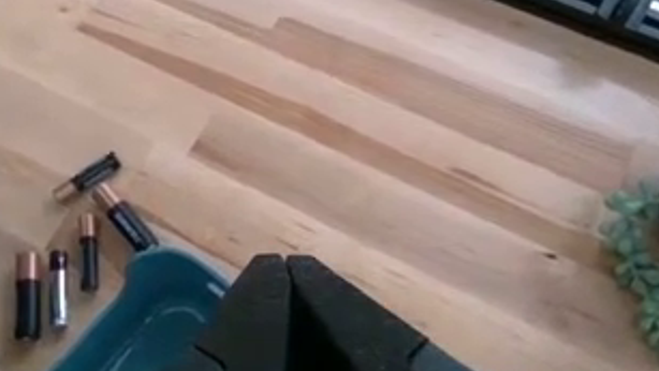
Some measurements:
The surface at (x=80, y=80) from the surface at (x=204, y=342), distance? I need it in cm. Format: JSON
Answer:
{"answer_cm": 39.4}
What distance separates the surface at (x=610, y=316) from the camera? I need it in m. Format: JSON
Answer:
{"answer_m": 0.397}
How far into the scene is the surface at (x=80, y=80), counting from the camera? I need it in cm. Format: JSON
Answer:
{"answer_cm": 42.9}
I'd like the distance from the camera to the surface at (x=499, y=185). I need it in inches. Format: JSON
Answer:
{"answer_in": 16.5}
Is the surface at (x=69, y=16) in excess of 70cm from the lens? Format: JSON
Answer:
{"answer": false}
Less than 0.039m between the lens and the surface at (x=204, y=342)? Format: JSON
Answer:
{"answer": false}
